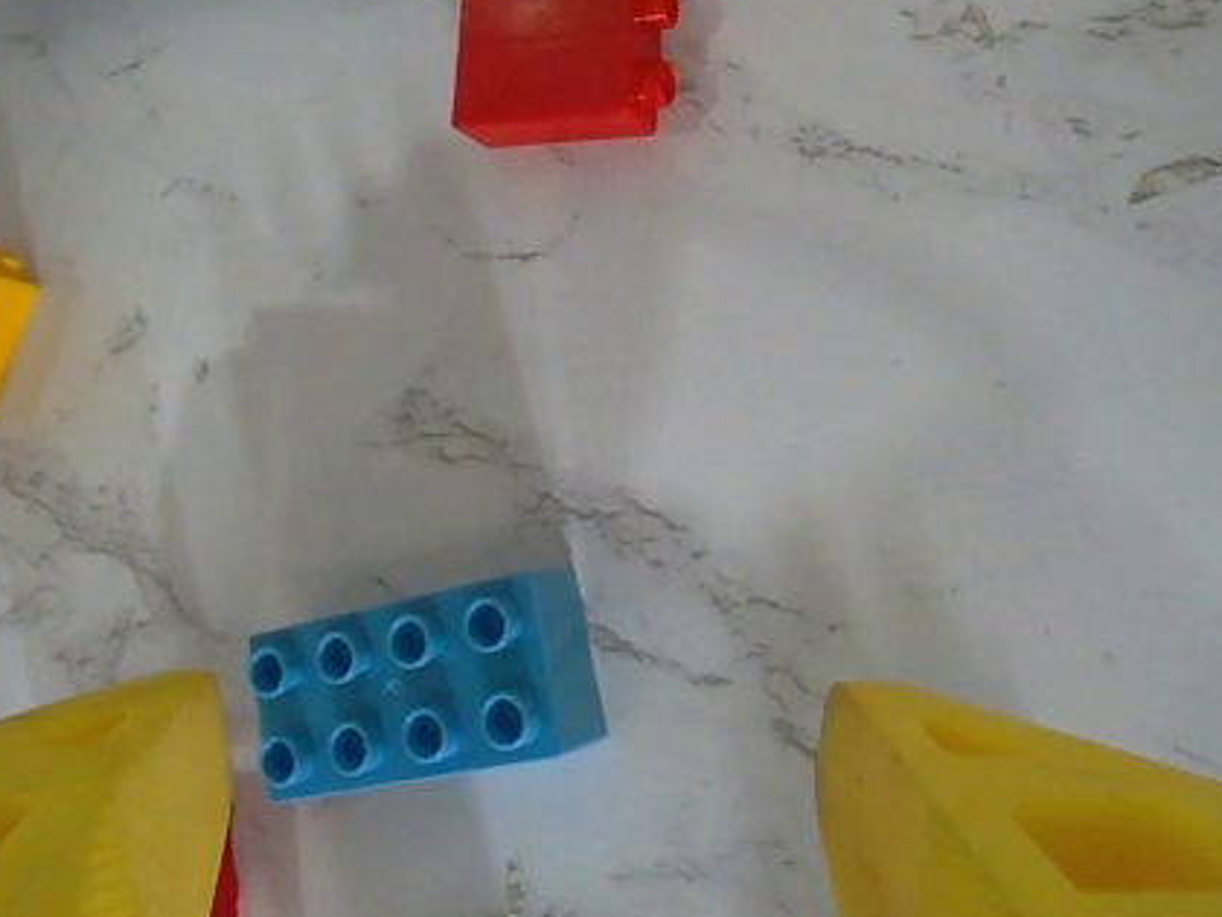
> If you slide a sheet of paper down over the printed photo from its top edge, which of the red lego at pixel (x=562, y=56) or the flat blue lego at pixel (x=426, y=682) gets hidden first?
the red lego
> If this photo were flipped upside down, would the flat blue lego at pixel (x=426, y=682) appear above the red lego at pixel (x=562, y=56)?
yes
